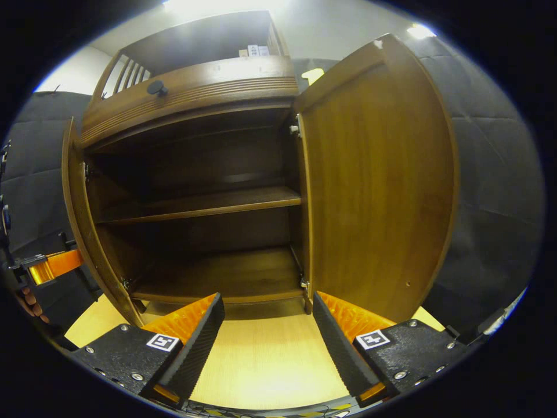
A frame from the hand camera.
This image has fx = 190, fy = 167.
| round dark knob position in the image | (156, 89) |
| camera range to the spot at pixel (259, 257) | 64 centimetres |
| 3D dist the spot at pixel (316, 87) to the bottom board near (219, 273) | 59 centimetres |
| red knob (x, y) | Red knob not visible |
